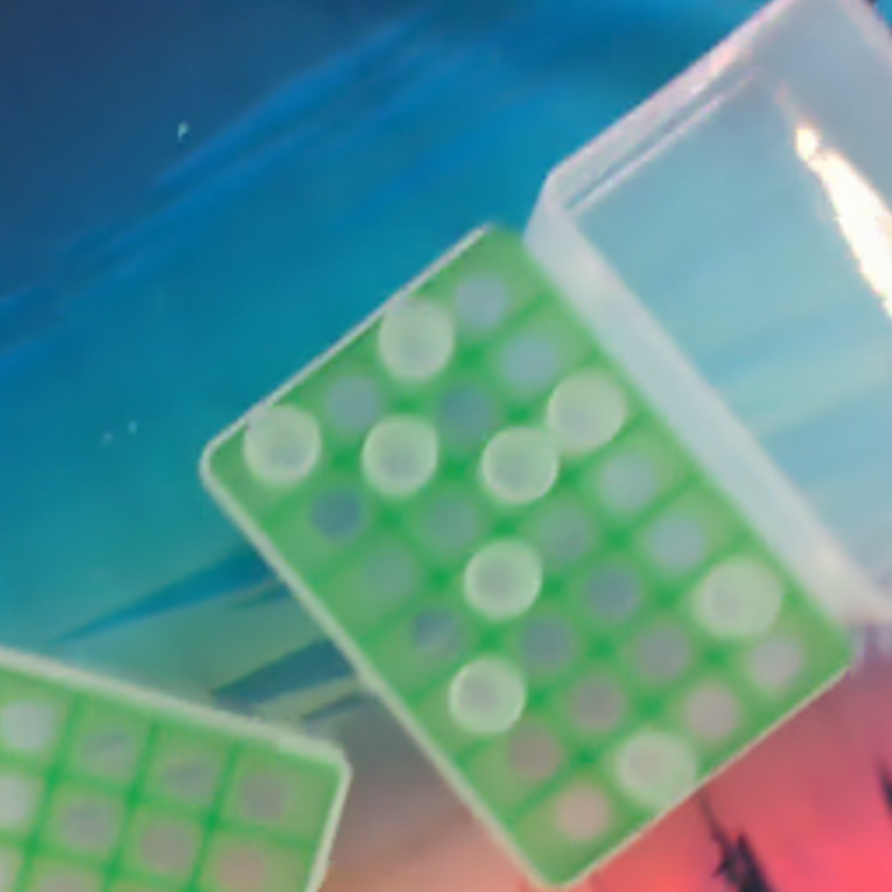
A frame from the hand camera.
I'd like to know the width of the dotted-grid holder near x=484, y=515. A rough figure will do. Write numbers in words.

Eighty-three millimetres

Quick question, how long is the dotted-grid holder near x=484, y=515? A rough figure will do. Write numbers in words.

One hundred eighteen millimetres

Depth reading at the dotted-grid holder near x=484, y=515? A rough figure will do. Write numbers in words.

Three hundred thirty-seven millimetres

